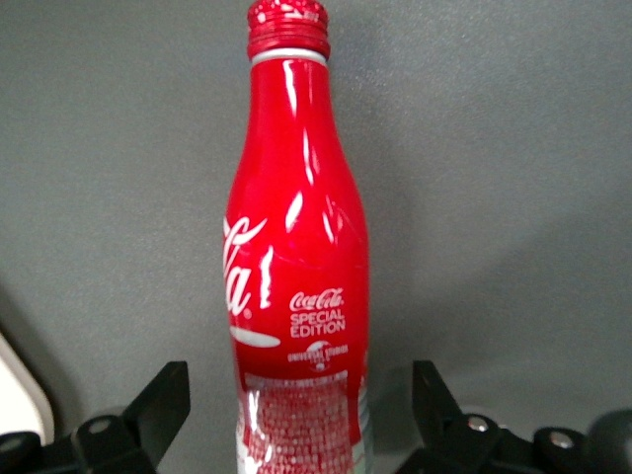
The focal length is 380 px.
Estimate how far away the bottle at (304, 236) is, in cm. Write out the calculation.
Actual size: about 4.6 cm
Opposite edges: (225, 238), (367, 235)
Apparent size = sqrt((367 - 225)^2 + (238 - 235)^2) = 142 px
Depth = focal length * actual size / apparent size = 380 * 4.6 / 142 = 12.3 cm
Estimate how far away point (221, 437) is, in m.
0.18
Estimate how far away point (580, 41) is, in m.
0.15
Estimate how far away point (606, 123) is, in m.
0.15
